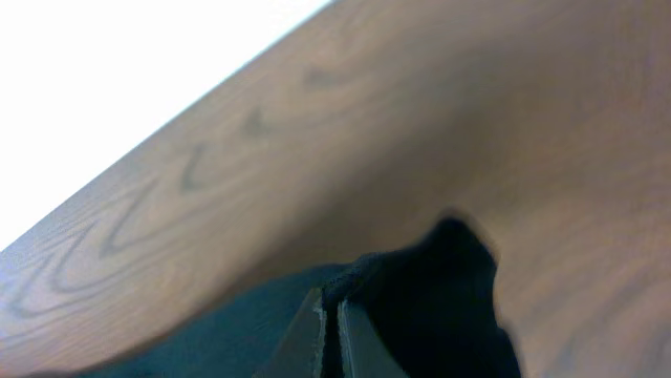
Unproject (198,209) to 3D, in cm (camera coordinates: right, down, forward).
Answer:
(-13.1, 2.2, 33.3)

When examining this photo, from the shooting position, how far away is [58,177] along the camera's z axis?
1.342ft

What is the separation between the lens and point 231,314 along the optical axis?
28.7 cm

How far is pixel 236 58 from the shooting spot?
0.342m

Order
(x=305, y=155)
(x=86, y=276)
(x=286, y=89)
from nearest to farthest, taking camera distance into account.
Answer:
(x=305, y=155) → (x=286, y=89) → (x=86, y=276)

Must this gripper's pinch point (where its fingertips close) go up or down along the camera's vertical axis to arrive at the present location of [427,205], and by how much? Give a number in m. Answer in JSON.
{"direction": "up", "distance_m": 0.023}

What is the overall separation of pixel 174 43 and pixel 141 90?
0.067m

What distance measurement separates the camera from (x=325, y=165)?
0.278 meters

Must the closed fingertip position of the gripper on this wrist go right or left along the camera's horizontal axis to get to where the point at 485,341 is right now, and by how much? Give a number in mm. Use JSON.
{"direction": "right", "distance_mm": 90}

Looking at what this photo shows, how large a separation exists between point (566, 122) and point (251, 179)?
0.244m

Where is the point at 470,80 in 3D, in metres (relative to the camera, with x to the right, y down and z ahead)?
(0.098, -0.076, 0.240)

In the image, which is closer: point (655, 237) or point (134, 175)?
point (655, 237)

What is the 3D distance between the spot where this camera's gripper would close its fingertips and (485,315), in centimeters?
14.7

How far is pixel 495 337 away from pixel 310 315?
16.8cm

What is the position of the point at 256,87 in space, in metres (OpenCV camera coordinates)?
(-0.075, -0.098, 0.335)

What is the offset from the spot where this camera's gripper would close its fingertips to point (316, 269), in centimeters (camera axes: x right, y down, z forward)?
(-1.2, 2.8, 16.6)

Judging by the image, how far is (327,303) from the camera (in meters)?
0.083

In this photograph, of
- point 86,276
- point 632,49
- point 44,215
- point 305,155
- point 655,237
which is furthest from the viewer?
point 44,215

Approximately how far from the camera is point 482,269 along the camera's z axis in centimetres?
20.8

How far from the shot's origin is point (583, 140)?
200 millimetres

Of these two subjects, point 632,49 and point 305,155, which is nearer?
point 632,49

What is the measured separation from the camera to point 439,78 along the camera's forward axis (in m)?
0.251

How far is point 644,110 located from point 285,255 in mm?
251

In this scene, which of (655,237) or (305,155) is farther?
(305,155)

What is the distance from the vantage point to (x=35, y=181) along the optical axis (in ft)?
1.312

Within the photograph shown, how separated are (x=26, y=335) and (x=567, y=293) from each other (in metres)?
0.574

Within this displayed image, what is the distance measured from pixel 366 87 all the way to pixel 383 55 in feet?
0.099
